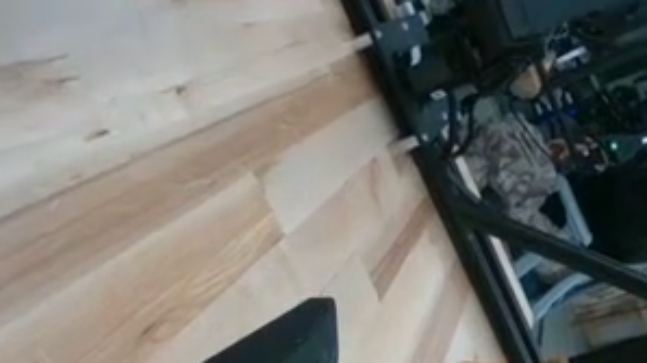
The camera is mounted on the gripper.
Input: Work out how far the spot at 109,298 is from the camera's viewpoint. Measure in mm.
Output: 316 millimeters.
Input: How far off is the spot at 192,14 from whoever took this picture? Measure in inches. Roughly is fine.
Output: I'd say 18 inches.
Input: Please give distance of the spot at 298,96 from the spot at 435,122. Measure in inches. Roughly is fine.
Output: approx 9 inches
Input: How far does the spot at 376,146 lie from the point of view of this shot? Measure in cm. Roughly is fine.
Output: The spot at 376,146 sits about 66 centimeters away.
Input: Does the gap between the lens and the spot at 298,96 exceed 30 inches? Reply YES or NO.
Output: NO
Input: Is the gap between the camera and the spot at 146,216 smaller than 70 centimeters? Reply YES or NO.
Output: YES
